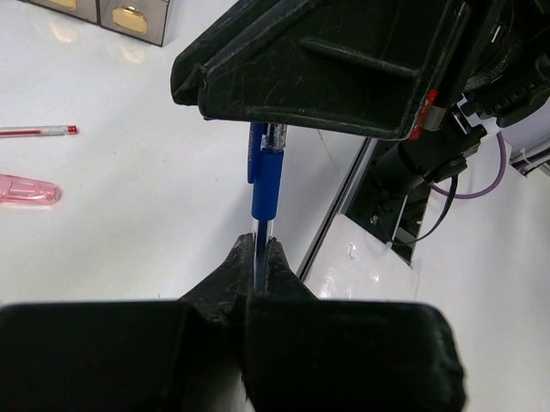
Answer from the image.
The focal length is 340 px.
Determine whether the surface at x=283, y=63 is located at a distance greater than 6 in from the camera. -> Nope.
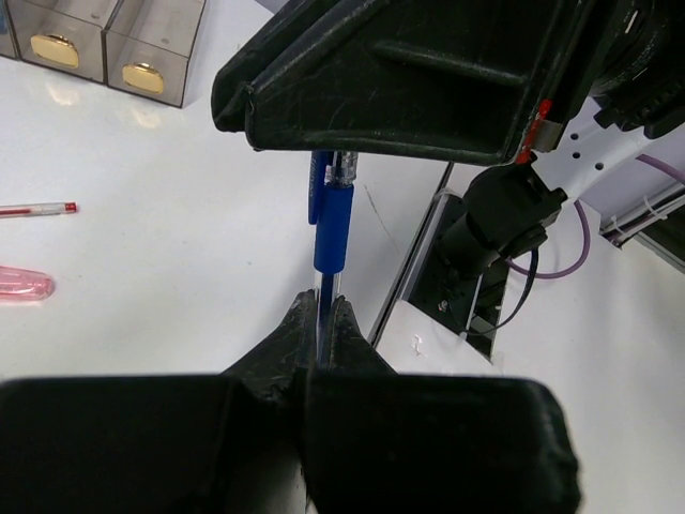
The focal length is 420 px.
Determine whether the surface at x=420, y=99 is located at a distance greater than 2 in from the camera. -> Yep.
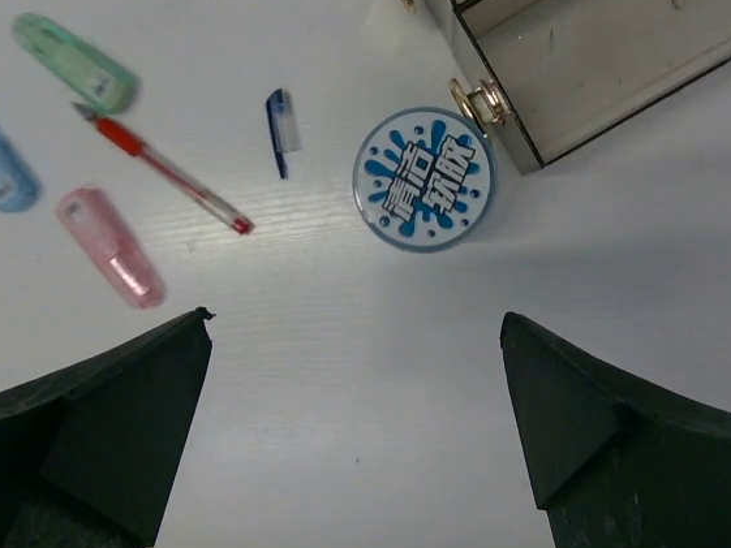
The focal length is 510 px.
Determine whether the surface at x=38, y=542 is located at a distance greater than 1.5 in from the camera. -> Yep.
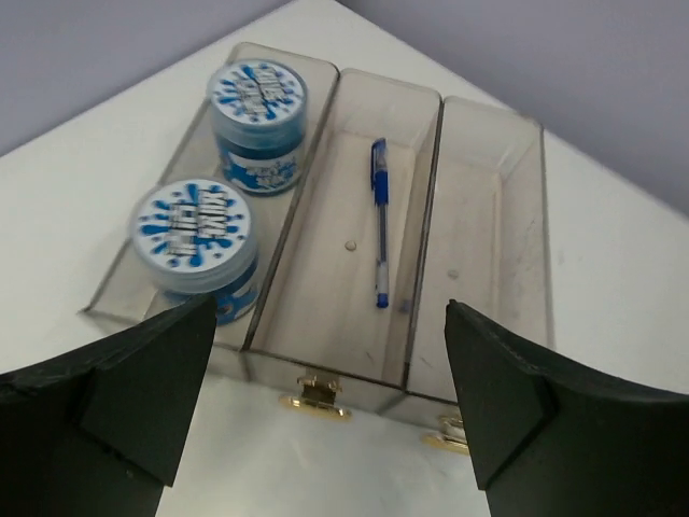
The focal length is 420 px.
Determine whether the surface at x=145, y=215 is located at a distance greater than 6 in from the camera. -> Yep.
